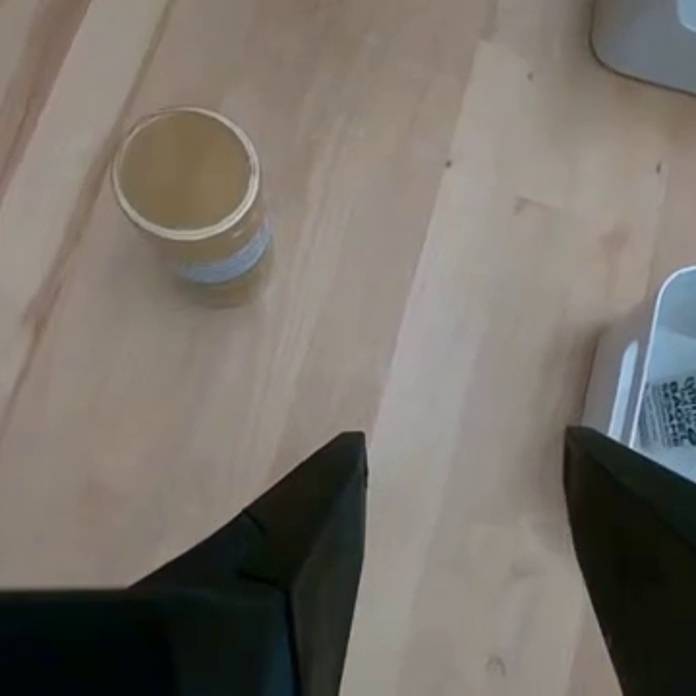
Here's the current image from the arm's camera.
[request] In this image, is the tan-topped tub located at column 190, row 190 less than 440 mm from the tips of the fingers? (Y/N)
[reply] Y
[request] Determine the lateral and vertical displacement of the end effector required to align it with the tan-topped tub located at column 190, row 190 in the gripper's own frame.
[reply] left 95 mm, up 28 mm
